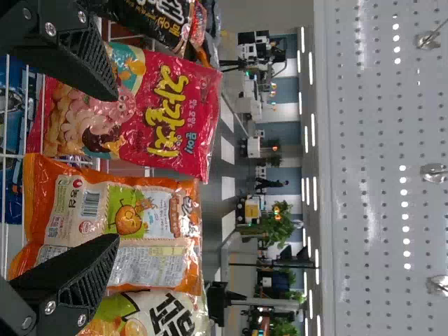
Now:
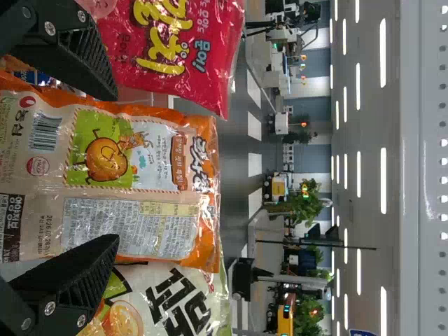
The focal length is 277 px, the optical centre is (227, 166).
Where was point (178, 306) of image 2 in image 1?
[172, 321]
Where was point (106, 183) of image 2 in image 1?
[127, 236]
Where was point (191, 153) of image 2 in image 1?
[182, 210]
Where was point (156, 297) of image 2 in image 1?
[156, 315]
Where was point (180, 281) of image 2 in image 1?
[173, 302]
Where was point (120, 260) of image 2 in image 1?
[131, 288]
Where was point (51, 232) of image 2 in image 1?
hidden
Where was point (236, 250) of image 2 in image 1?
[209, 273]
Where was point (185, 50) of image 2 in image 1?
[180, 140]
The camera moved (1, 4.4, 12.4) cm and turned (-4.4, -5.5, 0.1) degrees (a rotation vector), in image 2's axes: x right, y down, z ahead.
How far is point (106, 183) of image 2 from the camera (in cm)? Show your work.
Match in image 1: (127, 236)
Lens distortion: small
Without the rotation = (127, 236) rotated by (4.4, 5.5, -0.1) degrees = (158, 212)
Disparity in x = 158 - 106 = 52 px
Pixels from centre = 158 - 227 = -69 px
Depth = (focal length × move right - pixels from centre × move ahead) / disparity = (277 × 1 - (-69) × 12.4) / 52 = (277 - (-855.6)) / 52 = 1132.6 / 52 = 21.8 cm
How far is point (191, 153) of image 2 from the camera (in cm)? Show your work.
Match in image 1: (182, 210)
Lens distortion: small
Without the rotation = (182, 210) rotated by (4.4, 5.5, -0.1) degrees = (209, 188)
Disparity in y = 188 - 153 = 35 px
Pixels from centre = 188 - 166 = 22 px
Depth = (focal length × move down - pixels from centre × move ahead) / disparity = (277 × 4.4 - 22 × 12.4) / 35 = (1218.8 - 272.8) / 35 = 946 / 35 = 27.0 cm
